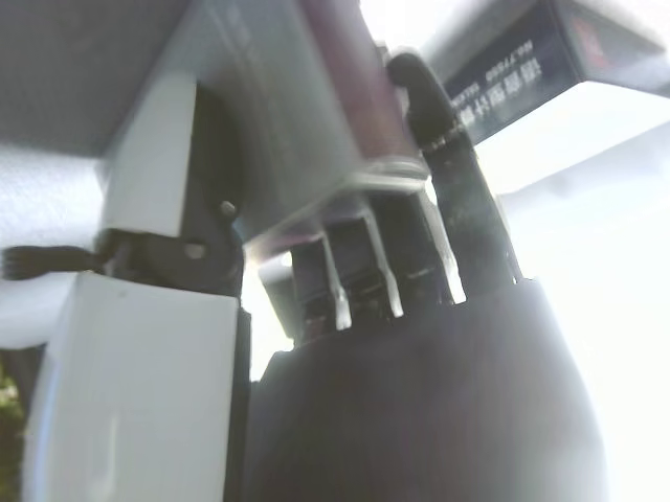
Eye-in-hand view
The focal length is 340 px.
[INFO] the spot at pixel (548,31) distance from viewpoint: 14.8 cm
